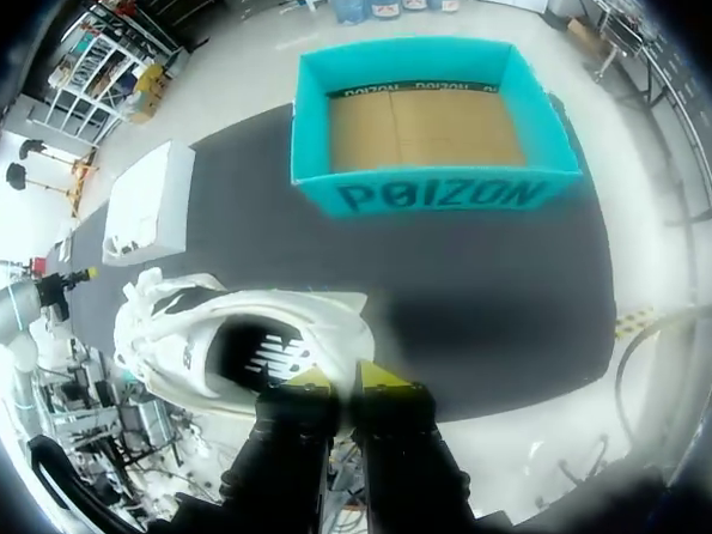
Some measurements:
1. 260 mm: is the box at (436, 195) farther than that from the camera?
Yes
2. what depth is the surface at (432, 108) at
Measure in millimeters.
It's 423 mm away.
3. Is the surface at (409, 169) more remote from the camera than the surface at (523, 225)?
No
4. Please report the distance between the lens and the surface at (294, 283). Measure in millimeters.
461 mm from the camera.
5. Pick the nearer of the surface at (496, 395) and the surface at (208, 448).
Going with the surface at (496, 395).
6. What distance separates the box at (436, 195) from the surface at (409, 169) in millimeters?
The distance is about 94 mm.
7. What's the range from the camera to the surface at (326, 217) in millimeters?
Somewhere near 459 mm.
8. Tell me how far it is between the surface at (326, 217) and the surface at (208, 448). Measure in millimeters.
My estimate is 2068 mm.
